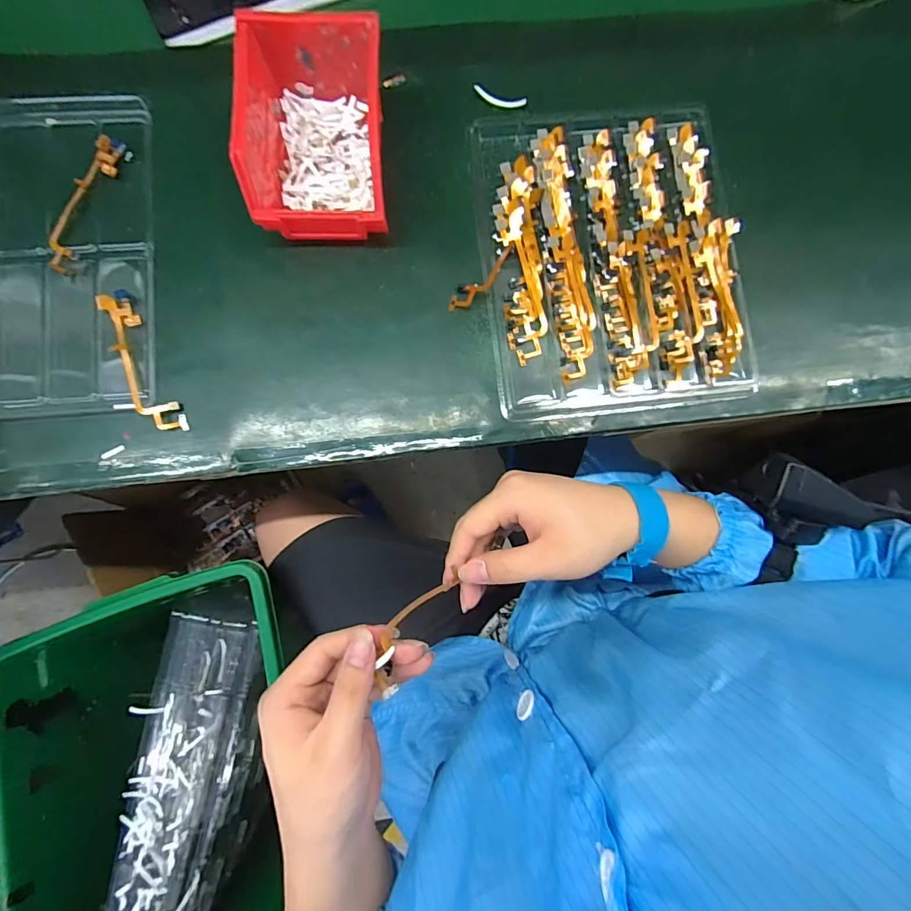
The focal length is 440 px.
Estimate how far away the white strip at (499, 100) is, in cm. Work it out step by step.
Opposite edges: (473, 88), (527, 103)
Physical size ~ 5.1 cm
Size in pixels = sqrt((527 - 473)**2 + (103 - 88)**2) = 56 px
Depth = focal length * physical size / size in pixels = 440 * 5.1 / 56 = 40.1 cm
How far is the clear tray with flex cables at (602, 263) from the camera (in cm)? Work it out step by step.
Opposite edges: (602, 116), (602, 413)
Physical size ~ 25.9 cm
Size in pixels = 413 - 116 = 297 px
Depth = focal length * physical size / size in pixels = 440 * 25.9 / 297 = 38.4 cm
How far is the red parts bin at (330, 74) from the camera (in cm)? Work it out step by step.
Opposite edges: (308, 13), (308, 240)
Physical size ~ 18.4 cm
Size in pixels = 240 - 13 = 227 px
Depth = focal length * physical size / size in pixels = 440 * 18.4 / 227 = 35.7 cm
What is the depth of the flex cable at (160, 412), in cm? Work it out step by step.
Opposite edges: (104, 294), (167, 431)
Physical size ~ 12.3 cm
Size in pixels = sqrt((167 - 104)**2 + (431 - 294)**2) = 151 px
Depth = focal length * physical size / size in pixels = 440 * 12.3 / 151 = 35.8 cm
